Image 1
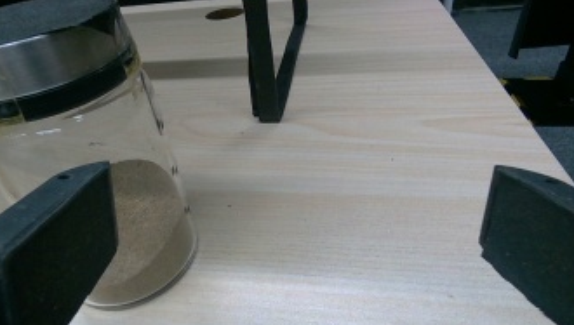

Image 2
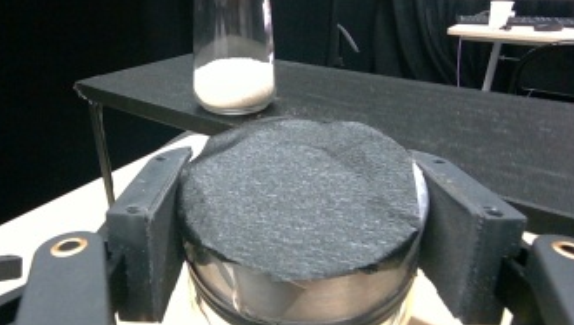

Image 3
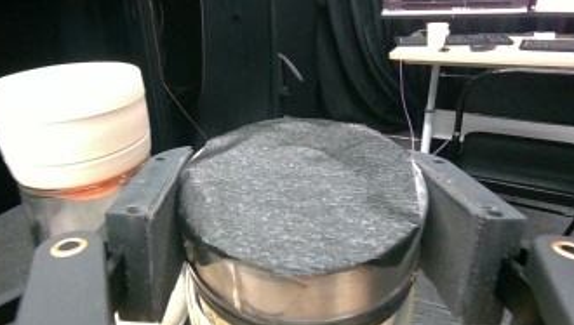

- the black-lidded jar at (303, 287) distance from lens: 5.5 cm.
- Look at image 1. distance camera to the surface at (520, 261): 8.2 cm.
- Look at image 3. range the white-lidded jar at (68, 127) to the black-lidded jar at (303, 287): 10.7 cm.
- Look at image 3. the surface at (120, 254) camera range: 6.6 cm.
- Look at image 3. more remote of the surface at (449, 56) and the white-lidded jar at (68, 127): The surface at (449, 56).
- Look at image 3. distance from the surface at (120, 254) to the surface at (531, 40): 177.1 cm.
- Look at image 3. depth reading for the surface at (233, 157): 7.7 cm.
